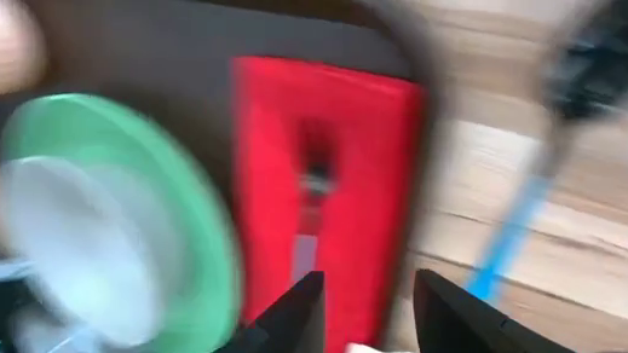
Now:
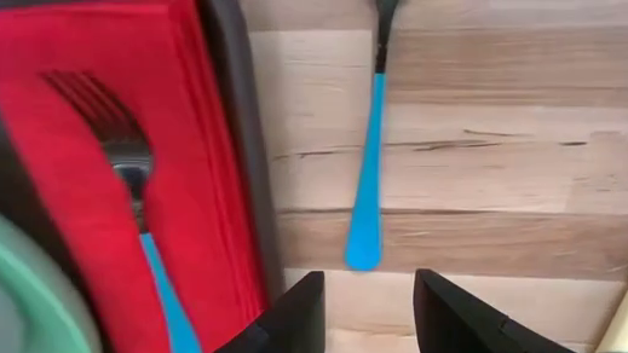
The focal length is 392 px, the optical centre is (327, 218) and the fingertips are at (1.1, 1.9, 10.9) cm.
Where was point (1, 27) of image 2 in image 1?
[275, 70]
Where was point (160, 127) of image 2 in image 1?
[355, 168]
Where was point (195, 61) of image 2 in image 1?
[407, 135]
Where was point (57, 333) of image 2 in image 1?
[209, 281]
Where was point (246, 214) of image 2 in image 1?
[390, 246]
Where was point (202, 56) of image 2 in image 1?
[414, 132]
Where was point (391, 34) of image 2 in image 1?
[571, 149]
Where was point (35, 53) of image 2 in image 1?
[289, 93]
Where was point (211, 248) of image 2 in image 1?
[351, 261]
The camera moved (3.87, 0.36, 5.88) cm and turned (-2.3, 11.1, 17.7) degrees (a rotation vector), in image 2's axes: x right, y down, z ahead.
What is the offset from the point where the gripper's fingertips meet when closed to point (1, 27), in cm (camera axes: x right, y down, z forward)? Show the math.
In image 1: (275, 70)
Lens distortion: small
Corrected for the turn = (275, 70) rotated by (2.3, -11.1, -17.7) degrees = (145, 80)
Shift in x = 145 - 1 = 144 px
Pixels from centre = 145 - 327 = -182 px
Depth = (focal length · move right - pixels from centre · move ahead) / shift = (392 · 3.87 - (-182) · 5.88) / 144 = (1517.04 - (-1070.16)) / 144 = 2587.2 / 144 = 18.0 cm
Right of the camera ≈ -15.2 cm
Down from the camera ≈ -8.9 cm
Offset = (right, down, depth) - fingertips = (-15.2, -8.9, 18.0) - (1.1, 1.9, 10.9) = (-16.3, -10.8, 7.1) cm
Between the fingers? no
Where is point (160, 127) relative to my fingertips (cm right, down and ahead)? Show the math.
In image 1: (355, 168)
Lens distortion: small
Corrected for the turn = (355, 168) rotated by (2.3, -11.1, -17.7) degrees = (261, 157)
Shift in x = 261 - 160 = 101 px
Pixels from centre = 261 - 327 = -66 px
Depth = (focal length · move right - pixels from centre · move ahead) / shift = (392 · 3.87 - (-66) · 5.88) / 101 = (1517.04 - (-388.08)) / 101 = 1905.12 / 101 = 18.9 cm
Right of the camera = (x - centre x) · depth / focal length = (160 - 327) · 18.9 / 392 = -8.1 cm
Down from the camera = (y - centre y) · depth / focal length = (127 - 218) · 18.9 / 392 = -4.4 cm
Offset = (right, down, depth) - fingertips = (-8.1, -4.4, 18.9) - (1.1, 1.9, 10.9) = (-9.2, -6.3, 8.0) cm
Between the fingers? no
